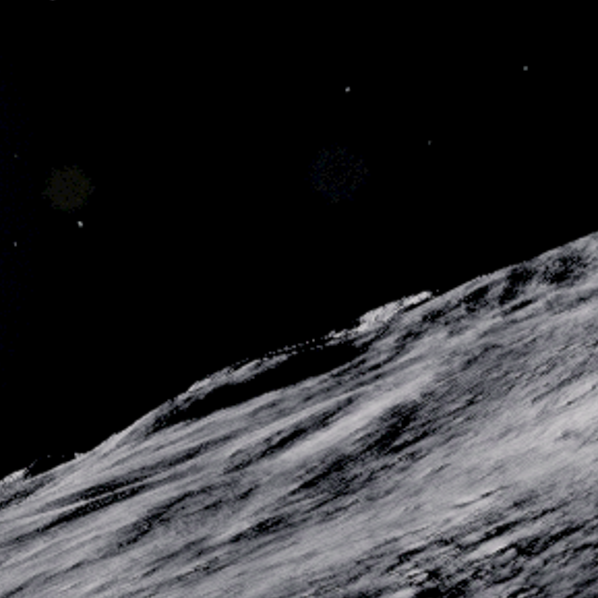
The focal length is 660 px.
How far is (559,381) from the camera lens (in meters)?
47.2

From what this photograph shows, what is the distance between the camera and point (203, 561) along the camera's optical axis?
105ft

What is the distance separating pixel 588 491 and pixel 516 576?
21.8 feet

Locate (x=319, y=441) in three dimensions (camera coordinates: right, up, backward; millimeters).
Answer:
(947, -11330, -59196)

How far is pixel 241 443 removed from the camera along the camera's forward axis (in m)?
79.1

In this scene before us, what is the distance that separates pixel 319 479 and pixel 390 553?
65.9 feet

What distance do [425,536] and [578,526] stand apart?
213 inches

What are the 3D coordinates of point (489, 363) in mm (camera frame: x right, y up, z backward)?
(15518, -4839, -62850)

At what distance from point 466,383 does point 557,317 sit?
2744 centimetres

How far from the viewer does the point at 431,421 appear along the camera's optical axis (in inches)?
1954

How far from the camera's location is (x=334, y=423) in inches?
2671

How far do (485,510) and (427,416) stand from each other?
24.3 metres

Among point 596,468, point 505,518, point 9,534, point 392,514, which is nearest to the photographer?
point 505,518

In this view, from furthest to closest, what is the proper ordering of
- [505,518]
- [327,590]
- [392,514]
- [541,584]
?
[392,514] > [505,518] > [327,590] > [541,584]

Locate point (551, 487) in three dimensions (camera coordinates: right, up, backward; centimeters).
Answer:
(857, -636, -2731)

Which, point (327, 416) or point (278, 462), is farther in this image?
point (327, 416)

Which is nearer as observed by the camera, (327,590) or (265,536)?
(327,590)

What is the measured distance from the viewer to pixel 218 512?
147 feet

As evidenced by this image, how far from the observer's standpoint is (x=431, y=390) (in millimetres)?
60804

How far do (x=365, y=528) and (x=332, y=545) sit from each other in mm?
1815

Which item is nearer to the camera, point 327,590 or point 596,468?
point 327,590

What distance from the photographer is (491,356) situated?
216 ft

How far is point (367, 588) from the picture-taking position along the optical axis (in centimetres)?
2233
